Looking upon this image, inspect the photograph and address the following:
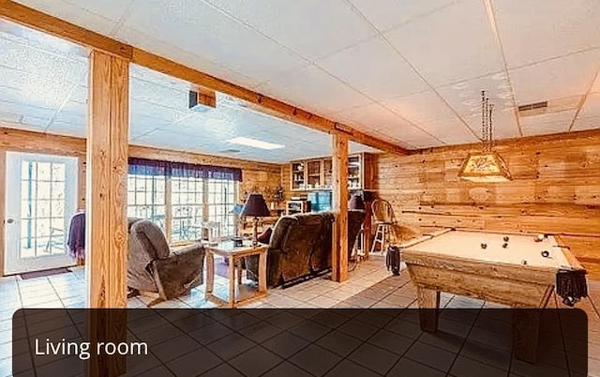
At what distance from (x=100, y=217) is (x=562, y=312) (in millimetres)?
4617

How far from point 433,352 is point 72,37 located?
3.47 metres

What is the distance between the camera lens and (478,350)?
2.62 m

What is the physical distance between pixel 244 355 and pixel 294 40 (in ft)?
7.96

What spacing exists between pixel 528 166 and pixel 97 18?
6.21m

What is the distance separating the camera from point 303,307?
354cm

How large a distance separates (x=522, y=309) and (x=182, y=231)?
6.44 metres

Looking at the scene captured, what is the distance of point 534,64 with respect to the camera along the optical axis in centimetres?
253

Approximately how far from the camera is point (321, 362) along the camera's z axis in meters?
2.42

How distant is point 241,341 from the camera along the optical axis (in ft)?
8.94

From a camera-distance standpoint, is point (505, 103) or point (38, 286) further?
point (38, 286)

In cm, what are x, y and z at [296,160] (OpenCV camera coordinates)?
(-9, -75, 850)

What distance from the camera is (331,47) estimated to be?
7.47 feet

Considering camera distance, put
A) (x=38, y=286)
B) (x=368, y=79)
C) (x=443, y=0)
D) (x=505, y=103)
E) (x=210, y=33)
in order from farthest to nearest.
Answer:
(x=38, y=286) → (x=505, y=103) → (x=368, y=79) → (x=210, y=33) → (x=443, y=0)

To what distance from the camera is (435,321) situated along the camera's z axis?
9.66ft

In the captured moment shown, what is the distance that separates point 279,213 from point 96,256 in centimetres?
700

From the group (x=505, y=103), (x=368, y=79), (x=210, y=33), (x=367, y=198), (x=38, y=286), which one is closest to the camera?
(x=210, y=33)

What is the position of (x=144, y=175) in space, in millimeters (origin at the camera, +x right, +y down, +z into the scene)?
(-3207, -262, 6453)

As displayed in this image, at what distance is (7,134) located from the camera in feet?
15.7

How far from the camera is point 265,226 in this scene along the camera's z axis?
7.98 meters

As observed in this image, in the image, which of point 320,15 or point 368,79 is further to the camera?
point 368,79

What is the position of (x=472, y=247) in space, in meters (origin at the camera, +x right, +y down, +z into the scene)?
(1.73, 0.59, 3.14)

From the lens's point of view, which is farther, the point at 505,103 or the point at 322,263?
the point at 322,263
